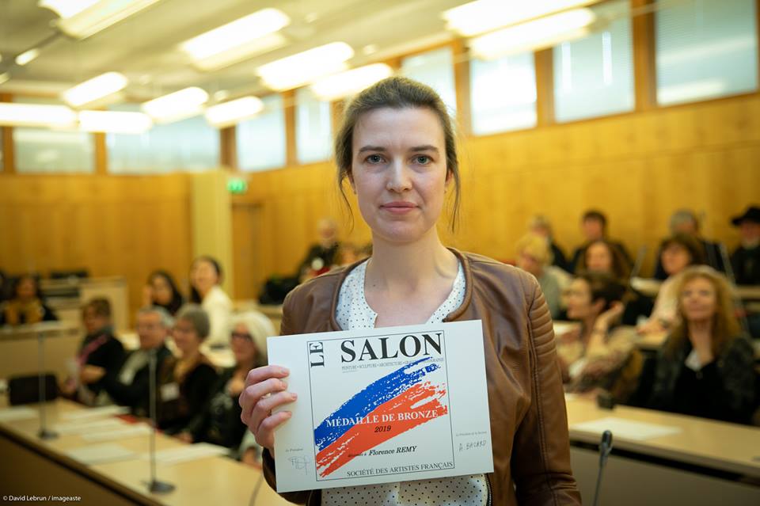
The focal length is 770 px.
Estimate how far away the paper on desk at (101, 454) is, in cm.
342.8
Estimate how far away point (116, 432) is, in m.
3.859
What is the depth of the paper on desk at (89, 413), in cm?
445.3
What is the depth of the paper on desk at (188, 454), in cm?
337.9
